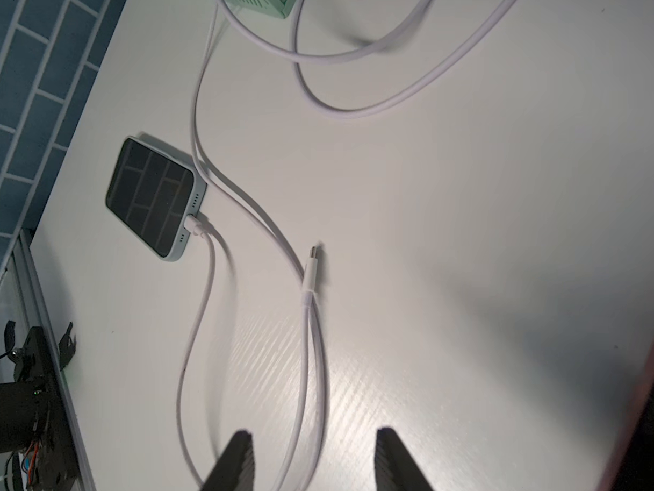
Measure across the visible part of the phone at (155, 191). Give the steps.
Physical size: about 7.6 cm
Opposite edges: (139, 237), (170, 148)
Size in the image = sqrt((170 - 139)^2 + (237 - 148)^2) = 94 px
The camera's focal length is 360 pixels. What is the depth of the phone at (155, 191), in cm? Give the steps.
Depth = focal length * physical size / size in the image = 360 * 7.6 / 94 = 29.1 cm
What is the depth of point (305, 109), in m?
0.233
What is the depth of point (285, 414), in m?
0.195
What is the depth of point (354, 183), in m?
0.198
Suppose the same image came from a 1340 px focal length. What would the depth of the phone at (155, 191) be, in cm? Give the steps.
Depth = focal length * physical size / size in the image = 1340 * 7.6 / 94 = 108.3 cm
